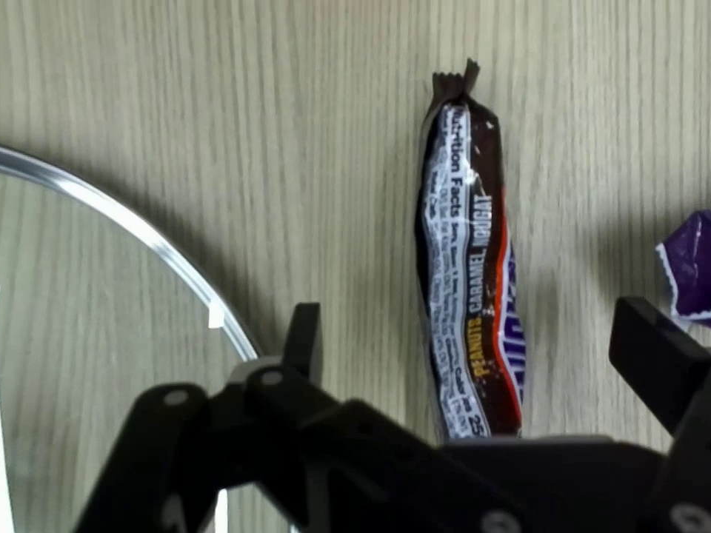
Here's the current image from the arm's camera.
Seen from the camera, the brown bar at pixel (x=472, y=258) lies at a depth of 16.7 centimetres.
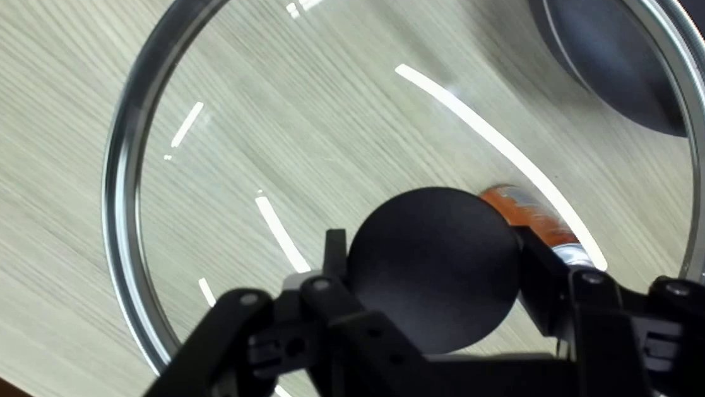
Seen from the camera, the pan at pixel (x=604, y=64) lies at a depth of 32.8 centimetres.
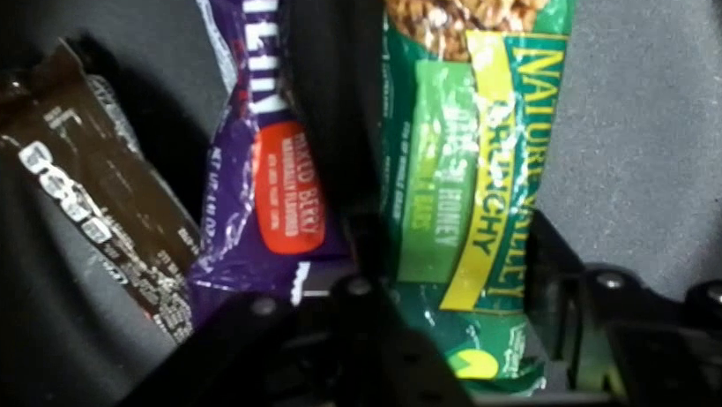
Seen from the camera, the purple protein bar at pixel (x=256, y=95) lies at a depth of 15.4 centimetres.
